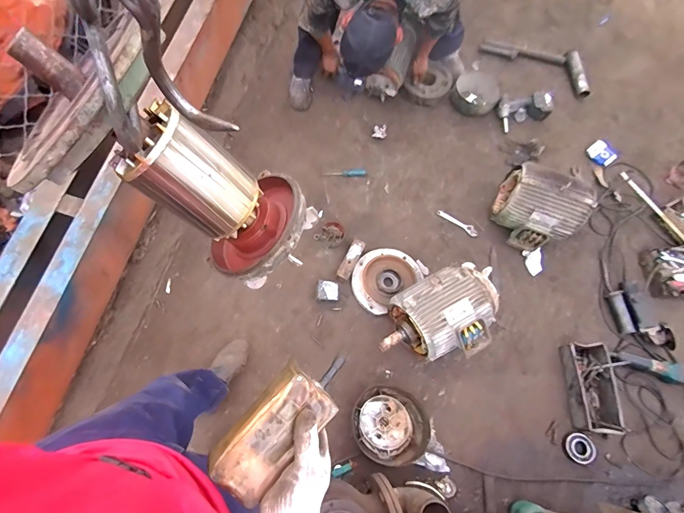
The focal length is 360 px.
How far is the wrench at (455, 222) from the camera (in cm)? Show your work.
Opposite edges: (437, 210), (477, 236)
Actual span across the view ≈ 21.1 cm
Span in the image = √((477 − 437)² + (236 − 210)²) = 48 px
Depth = focal length × actual span / span in the image = 360 × 21.1 / 48 = 158.3 cm
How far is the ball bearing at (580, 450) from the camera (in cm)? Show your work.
Opposite edges: (563, 448), (596, 448)
Actual span across the view ≈ 11.9 cm
Span in the image = 596 − 563 = 33 px
Depth = focal length × actual span / span in the image = 360 × 11.9 / 33 = 129.8 cm
